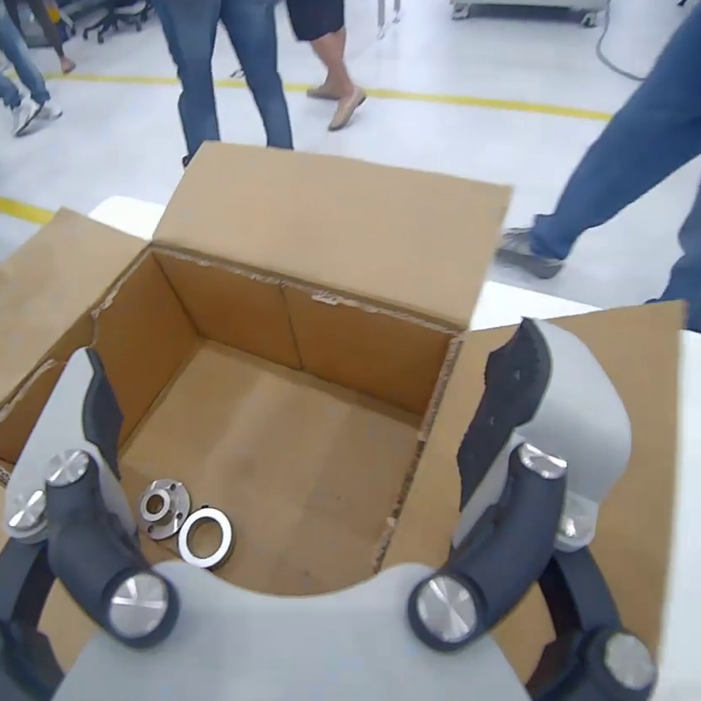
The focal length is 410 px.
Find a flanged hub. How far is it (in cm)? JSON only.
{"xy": [163, 504], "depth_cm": 39.6}
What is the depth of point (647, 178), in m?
0.94
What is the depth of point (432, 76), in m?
2.27
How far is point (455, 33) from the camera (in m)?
2.60
